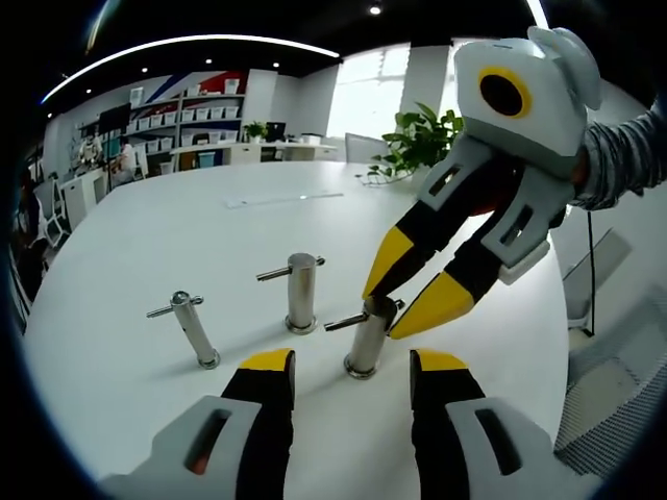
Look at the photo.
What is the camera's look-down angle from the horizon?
29°

